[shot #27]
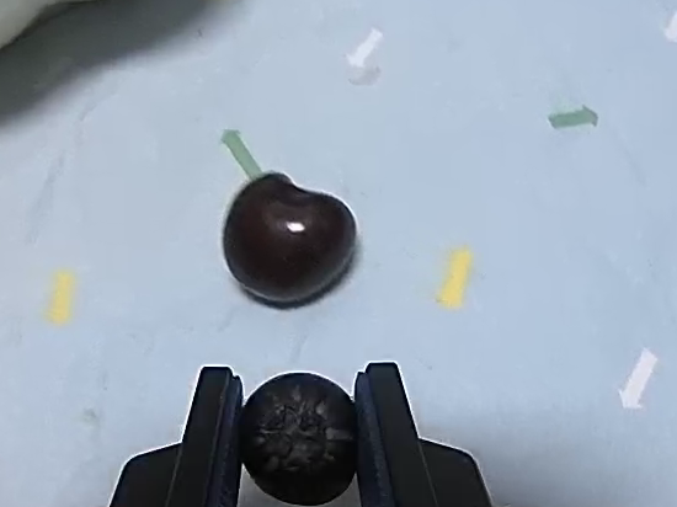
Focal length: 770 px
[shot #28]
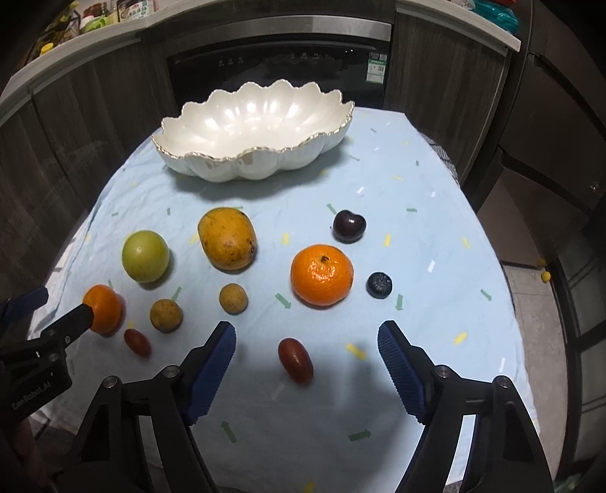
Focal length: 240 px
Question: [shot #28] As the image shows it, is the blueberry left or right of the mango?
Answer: right

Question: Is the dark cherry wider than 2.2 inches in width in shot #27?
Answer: no

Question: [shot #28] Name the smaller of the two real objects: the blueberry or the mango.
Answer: blueberry

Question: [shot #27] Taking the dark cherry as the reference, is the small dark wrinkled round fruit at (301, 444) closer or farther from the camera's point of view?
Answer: closer

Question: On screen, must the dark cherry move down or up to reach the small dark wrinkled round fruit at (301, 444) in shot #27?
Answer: down

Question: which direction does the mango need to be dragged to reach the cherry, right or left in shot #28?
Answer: right

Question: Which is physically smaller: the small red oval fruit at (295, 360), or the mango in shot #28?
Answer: small red oval fruit

